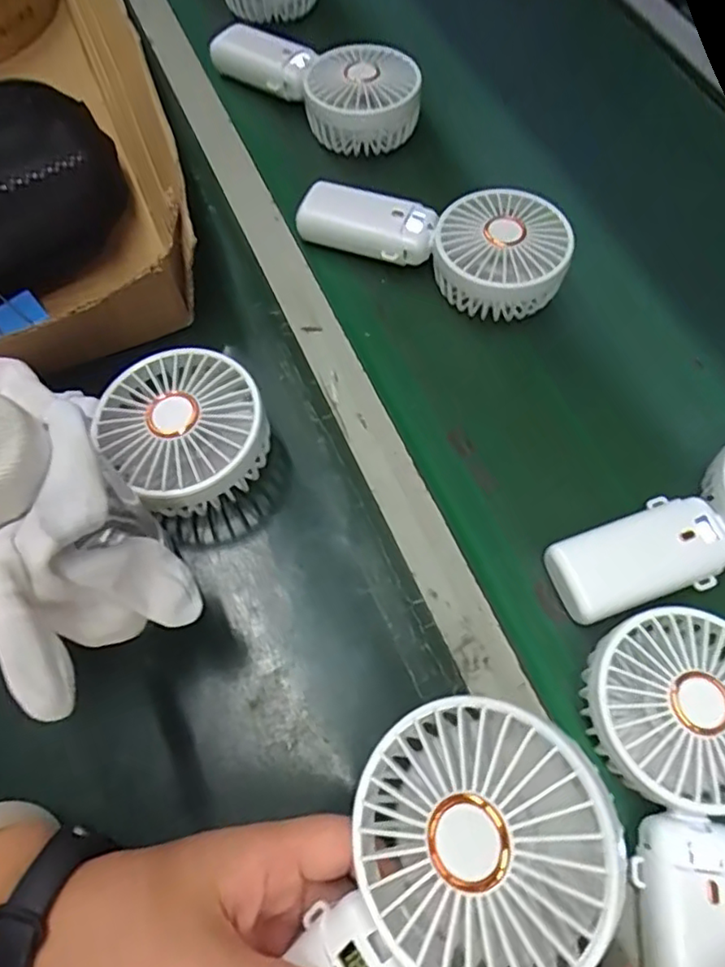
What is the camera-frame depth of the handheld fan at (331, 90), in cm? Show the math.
Opposite edges: (210, 56), (421, 89)
Real span across the view ≈ 17.3 cm
Apparent span = sqrt((421 - 210)^2 + (89 - 56)^2) = 214 px
Focal length ≈ 620 px
Depth = focal length * real span / apparent span = 620 * 17.3 / 214 = 50.1 cm
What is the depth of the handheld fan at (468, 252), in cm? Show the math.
Opposite edges: (296, 230), (574, 242)
Real span across the view ≈ 19.4 cm
Apparent span = sqrt((574 - 296)^2 + (242 - 230)^2) = 278 px
Depth = focal length * real span / apparent span = 620 * 19.4 / 278 = 43.3 cm
